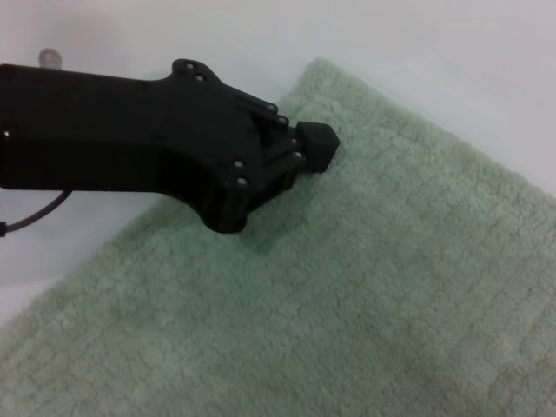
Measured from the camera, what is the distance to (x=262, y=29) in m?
0.312

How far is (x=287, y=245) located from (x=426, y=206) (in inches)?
2.60

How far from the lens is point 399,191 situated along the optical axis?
245 mm

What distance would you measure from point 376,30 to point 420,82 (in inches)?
1.83

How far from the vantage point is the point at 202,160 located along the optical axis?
19.7cm

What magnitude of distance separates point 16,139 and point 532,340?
20.2 cm

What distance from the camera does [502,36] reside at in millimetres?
289

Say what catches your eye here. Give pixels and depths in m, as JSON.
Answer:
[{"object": "towel", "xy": [391, 304], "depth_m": 0.220}]

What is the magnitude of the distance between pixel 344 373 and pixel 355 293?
0.034 m

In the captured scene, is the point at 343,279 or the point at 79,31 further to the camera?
the point at 79,31

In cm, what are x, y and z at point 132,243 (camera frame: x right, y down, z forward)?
(-7.0, 1.6, 24.3)

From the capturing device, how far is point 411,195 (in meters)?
0.243

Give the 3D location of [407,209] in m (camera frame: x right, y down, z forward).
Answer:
(0.056, 0.000, 0.240)

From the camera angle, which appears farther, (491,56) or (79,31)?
(79,31)

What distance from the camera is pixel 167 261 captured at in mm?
238

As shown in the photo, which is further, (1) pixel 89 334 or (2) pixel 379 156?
(2) pixel 379 156

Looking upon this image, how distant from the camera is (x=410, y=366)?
0.207 meters

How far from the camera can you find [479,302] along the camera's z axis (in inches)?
8.55
